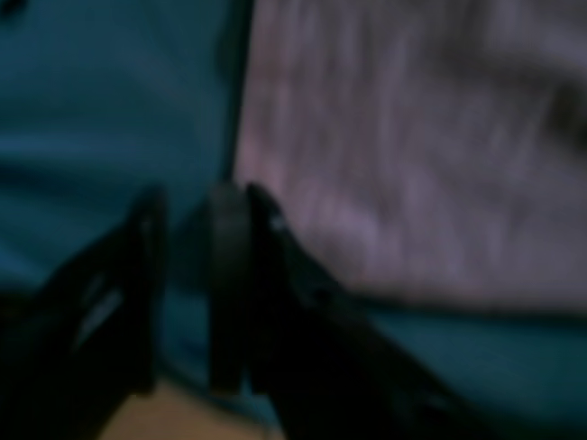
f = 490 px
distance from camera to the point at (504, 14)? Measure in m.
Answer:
0.212 meters.
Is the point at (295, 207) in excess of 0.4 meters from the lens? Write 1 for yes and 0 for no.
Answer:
0
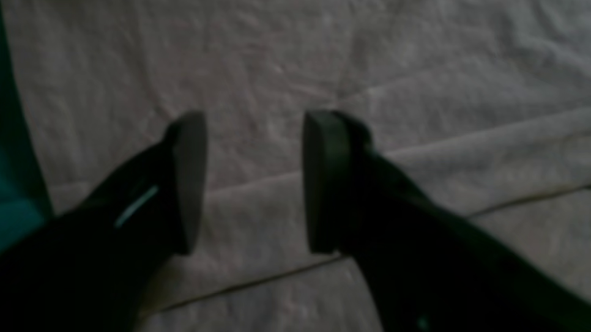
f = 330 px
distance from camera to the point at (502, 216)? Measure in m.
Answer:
0.185 meters.
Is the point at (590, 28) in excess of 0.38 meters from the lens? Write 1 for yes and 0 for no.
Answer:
0
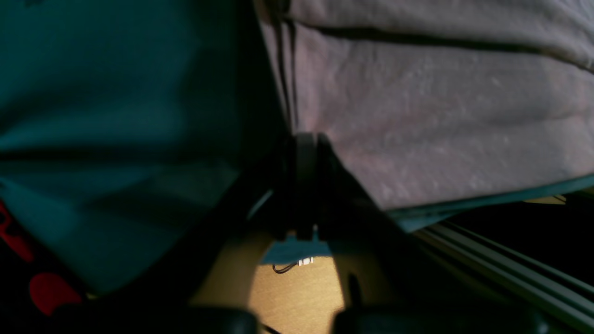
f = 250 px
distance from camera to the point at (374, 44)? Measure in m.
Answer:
0.137 meters.
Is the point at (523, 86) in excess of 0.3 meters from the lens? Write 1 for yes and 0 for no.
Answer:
0
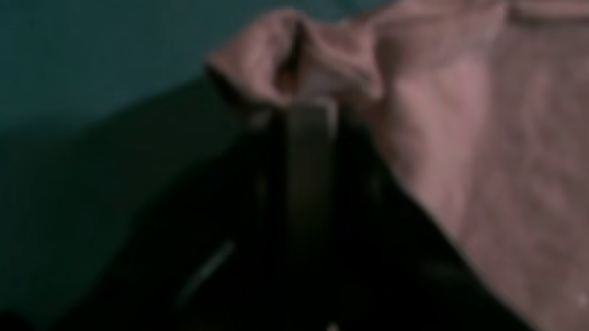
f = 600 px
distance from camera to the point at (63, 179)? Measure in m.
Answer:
0.147 meters.
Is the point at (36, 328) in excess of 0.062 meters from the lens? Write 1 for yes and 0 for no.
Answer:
1
